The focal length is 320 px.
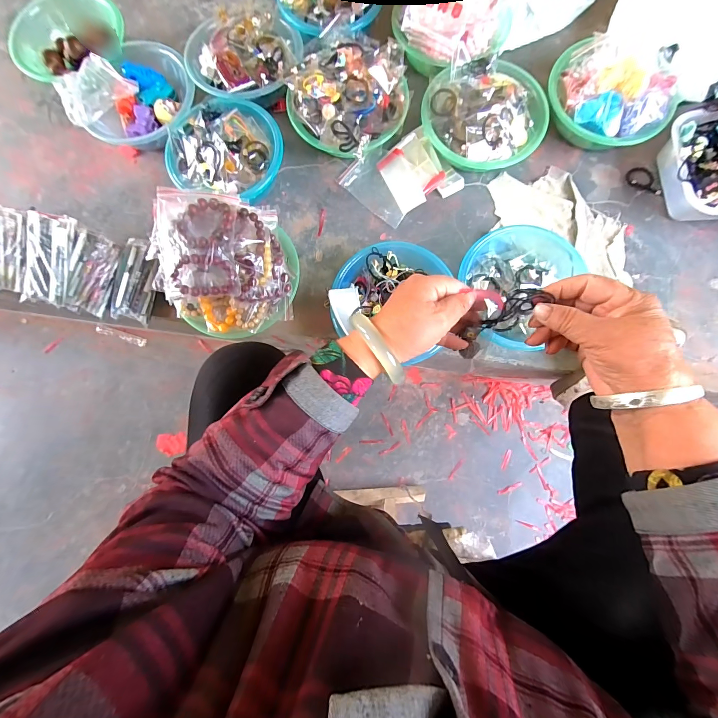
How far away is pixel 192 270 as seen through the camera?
0.491m

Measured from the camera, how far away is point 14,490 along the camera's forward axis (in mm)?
803

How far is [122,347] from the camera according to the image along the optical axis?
84.1 cm

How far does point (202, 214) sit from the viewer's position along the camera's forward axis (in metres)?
0.496

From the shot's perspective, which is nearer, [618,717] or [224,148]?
[618,717]

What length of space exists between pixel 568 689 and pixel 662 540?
0.117 m

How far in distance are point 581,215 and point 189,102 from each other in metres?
0.838

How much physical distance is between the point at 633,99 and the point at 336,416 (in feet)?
2.635

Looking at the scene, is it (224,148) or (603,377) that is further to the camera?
(224,148)

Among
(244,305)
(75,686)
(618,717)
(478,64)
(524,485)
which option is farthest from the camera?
(524,485)

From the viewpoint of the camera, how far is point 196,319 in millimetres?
594

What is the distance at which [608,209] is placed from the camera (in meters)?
0.667

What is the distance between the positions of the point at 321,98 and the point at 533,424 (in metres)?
0.830

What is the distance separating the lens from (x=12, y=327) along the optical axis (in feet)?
2.726

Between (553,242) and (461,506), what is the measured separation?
0.601 metres

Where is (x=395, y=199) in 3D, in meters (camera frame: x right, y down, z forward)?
(0.076, -0.329, 0.664)

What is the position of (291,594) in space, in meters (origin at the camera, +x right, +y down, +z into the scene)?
(-0.042, 0.147, 0.201)

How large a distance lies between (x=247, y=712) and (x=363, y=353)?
211mm

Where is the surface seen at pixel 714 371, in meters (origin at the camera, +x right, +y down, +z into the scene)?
(0.654, 0.023, 0.592)

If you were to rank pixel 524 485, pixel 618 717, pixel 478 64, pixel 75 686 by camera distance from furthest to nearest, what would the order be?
pixel 524 485, pixel 478 64, pixel 618 717, pixel 75 686

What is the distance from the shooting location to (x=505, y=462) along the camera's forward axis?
773 millimetres

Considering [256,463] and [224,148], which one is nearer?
[256,463]

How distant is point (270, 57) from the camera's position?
0.644 m
